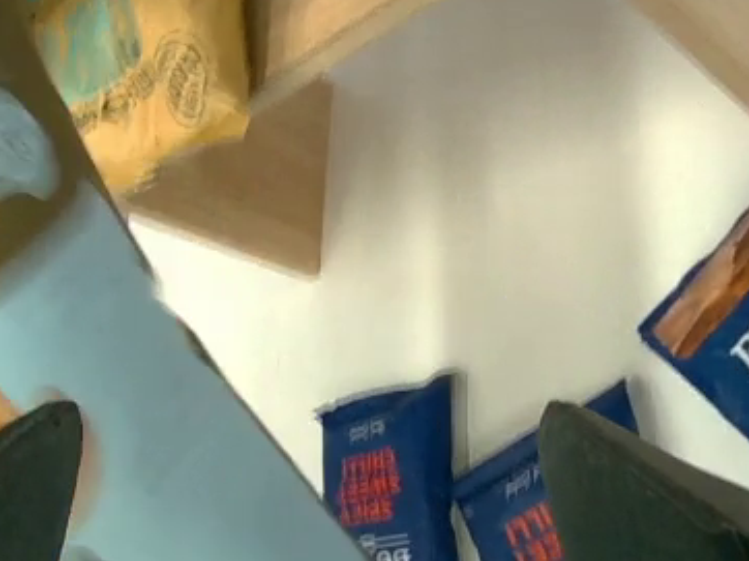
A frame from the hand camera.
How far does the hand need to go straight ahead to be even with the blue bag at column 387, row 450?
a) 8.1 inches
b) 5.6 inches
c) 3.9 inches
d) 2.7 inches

a)

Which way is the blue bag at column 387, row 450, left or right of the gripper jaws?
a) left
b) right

b)

